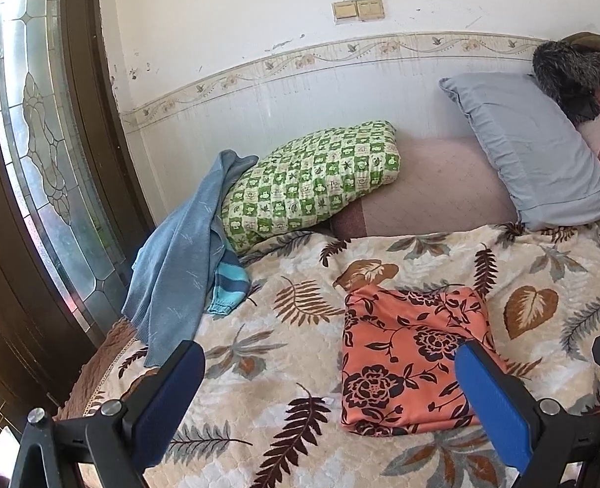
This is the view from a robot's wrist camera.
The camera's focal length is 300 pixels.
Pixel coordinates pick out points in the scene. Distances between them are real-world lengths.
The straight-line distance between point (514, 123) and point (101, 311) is 1.535 metres.
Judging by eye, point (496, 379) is 0.074 metres from the camera.
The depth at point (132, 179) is 1.184 metres.
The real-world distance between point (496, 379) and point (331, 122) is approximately 1.079 metres.
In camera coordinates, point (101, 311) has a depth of 0.976 metres.
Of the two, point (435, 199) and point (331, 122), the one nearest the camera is point (435, 199).
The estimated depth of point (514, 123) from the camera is 0.644 metres.
